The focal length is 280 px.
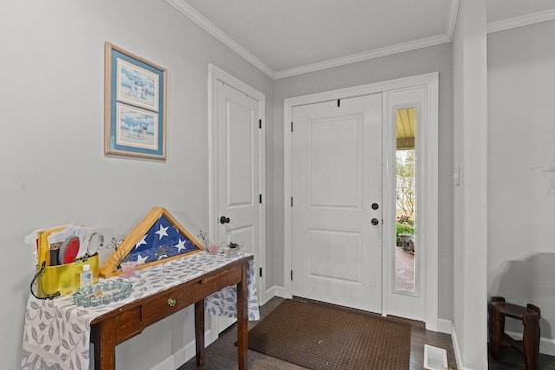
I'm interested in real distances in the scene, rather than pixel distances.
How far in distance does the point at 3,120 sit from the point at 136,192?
2.17 ft

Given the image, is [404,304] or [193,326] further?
[404,304]

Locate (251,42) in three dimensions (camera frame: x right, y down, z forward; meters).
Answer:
(-0.23, -1.28, 2.54)

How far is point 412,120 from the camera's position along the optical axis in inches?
98.9

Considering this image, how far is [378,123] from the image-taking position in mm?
2629

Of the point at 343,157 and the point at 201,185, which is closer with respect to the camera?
the point at 201,185

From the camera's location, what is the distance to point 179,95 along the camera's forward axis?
200 centimetres

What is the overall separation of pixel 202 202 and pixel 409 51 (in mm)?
2268

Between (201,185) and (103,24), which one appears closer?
(103,24)

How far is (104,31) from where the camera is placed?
156 centimetres

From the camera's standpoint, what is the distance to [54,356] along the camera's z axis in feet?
3.57

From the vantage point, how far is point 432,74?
239cm

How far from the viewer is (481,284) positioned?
64.5 inches

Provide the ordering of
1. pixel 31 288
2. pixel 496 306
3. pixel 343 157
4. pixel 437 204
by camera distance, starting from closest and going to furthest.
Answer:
pixel 31 288
pixel 496 306
pixel 437 204
pixel 343 157

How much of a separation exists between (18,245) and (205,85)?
1539 millimetres

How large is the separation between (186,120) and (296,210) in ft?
5.06

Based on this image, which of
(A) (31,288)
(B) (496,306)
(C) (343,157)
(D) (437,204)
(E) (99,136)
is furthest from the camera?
(C) (343,157)

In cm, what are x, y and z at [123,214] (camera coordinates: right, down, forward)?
(-88, 17, 163)

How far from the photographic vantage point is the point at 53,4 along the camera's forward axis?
1352mm

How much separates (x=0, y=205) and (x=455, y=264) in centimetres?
267

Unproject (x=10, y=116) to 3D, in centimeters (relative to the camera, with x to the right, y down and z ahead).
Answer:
(-111, -28, 120)

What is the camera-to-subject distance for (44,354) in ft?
3.68

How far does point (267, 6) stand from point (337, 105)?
1.16 meters
